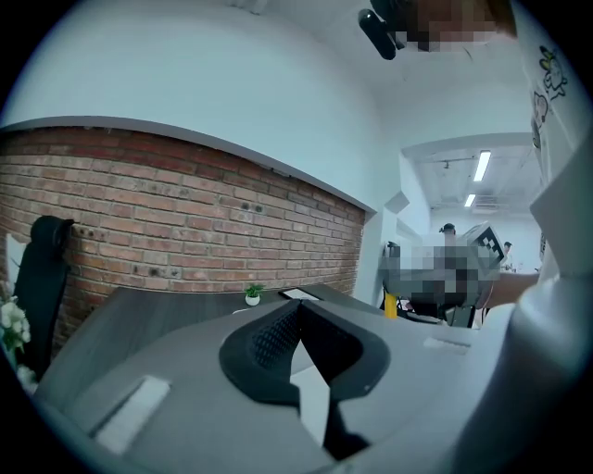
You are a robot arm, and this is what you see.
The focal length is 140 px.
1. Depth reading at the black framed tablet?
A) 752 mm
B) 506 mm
A
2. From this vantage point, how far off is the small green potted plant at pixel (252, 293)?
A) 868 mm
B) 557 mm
B
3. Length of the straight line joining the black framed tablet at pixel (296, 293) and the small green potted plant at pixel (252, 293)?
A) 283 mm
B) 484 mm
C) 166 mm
A
